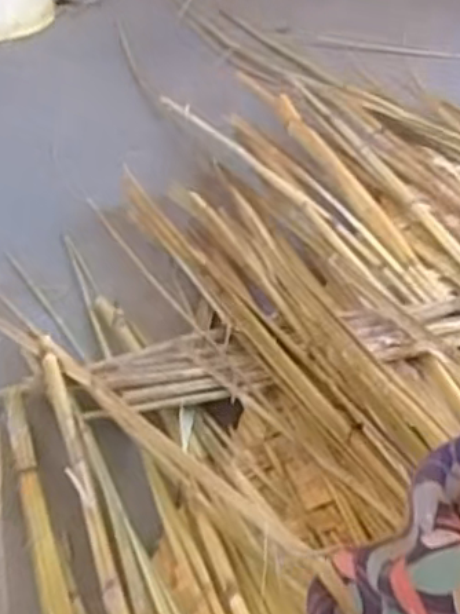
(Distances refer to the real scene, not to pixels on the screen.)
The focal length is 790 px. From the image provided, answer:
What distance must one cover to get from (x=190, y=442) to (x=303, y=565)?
0.198 metres

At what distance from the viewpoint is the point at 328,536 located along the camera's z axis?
0.576m

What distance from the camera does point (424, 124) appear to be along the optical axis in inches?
45.10

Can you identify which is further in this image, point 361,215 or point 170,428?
point 361,215

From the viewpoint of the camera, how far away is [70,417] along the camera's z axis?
2.366 feet

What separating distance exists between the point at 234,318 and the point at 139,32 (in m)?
1.038

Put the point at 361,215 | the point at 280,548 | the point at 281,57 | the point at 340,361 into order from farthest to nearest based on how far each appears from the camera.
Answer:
1. the point at 281,57
2. the point at 361,215
3. the point at 340,361
4. the point at 280,548

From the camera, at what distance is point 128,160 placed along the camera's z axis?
1.251 meters

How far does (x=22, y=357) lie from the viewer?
2.685ft

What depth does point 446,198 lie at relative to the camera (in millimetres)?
941

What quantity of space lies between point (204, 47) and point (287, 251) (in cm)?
79.6

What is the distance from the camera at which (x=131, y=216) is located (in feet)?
3.434

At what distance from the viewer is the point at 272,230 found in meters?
0.957

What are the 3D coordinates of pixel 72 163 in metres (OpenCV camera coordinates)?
(-0.226, -0.202, 1.255)

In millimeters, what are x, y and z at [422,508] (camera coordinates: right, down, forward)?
(56, 59, 218)

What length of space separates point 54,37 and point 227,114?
618 millimetres

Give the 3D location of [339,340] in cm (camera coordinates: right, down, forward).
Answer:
(9.8, 3.1, 69.4)

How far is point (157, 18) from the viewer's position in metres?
1.728

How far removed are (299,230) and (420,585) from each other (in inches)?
29.14

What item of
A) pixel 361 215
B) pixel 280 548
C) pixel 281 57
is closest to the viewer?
pixel 280 548

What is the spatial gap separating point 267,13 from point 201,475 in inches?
50.01

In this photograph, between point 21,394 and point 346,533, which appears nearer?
point 346,533

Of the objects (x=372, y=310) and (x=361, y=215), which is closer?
(x=372, y=310)
